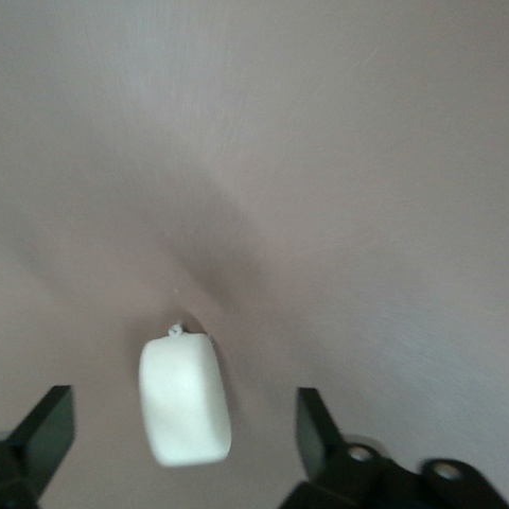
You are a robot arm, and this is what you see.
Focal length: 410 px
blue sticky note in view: Nope.
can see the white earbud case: Yep.
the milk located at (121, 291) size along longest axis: Not visible.
